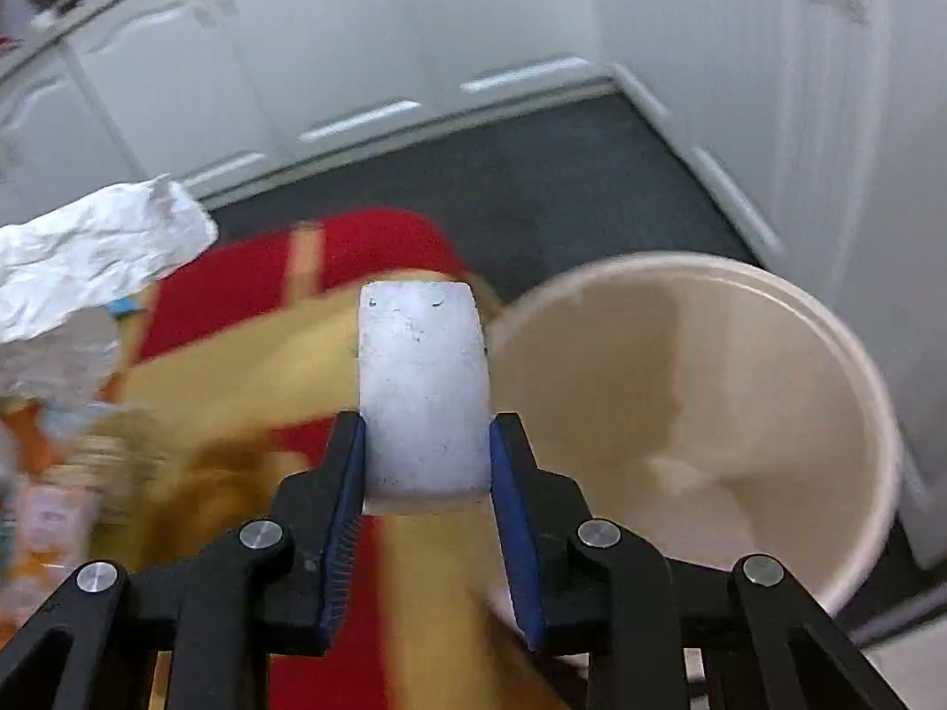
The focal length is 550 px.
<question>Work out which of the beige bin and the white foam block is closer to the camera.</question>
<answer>the white foam block</answer>
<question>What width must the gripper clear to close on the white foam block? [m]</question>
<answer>0.029 meters</answer>
